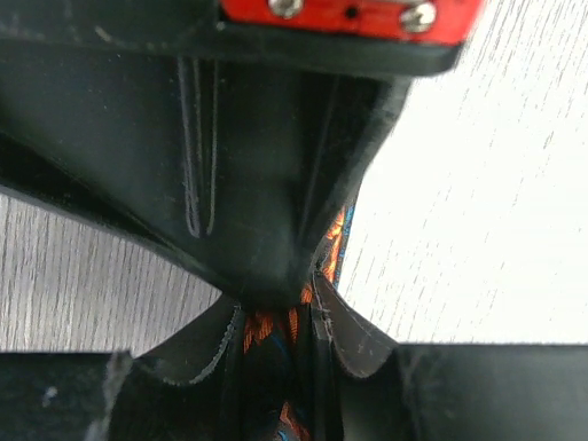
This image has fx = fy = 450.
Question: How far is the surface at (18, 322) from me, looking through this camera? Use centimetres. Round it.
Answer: 15 cm.

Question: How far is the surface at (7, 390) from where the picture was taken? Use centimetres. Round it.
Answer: 3 cm.

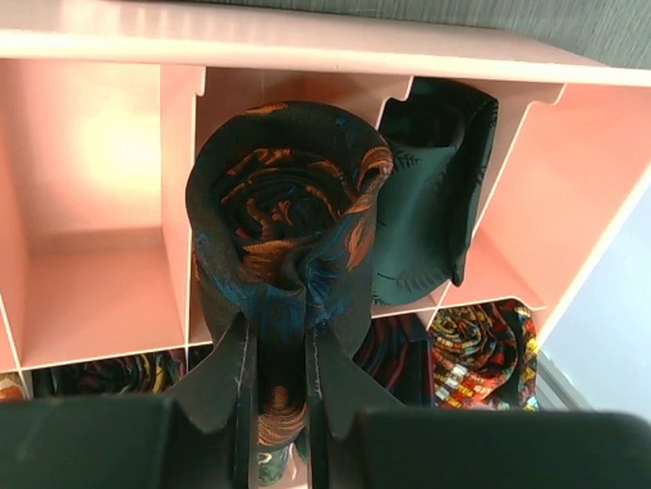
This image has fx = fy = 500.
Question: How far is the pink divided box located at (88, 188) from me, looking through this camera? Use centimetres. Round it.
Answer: 21 cm.

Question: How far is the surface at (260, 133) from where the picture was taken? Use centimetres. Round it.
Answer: 16 cm.

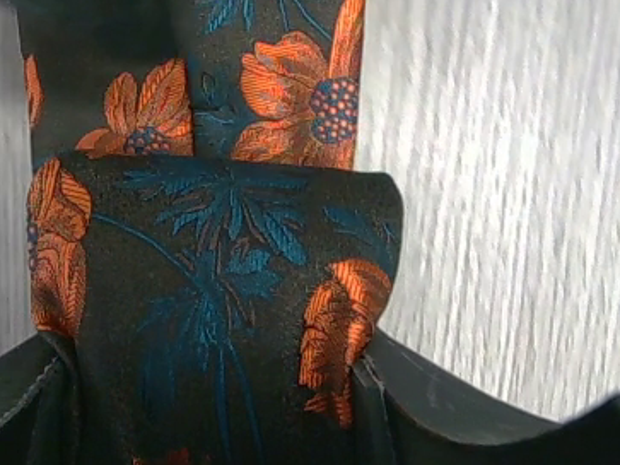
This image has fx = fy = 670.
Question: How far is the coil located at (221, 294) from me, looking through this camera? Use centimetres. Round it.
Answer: 11 cm.

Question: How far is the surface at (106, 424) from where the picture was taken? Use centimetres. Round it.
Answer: 10 cm.

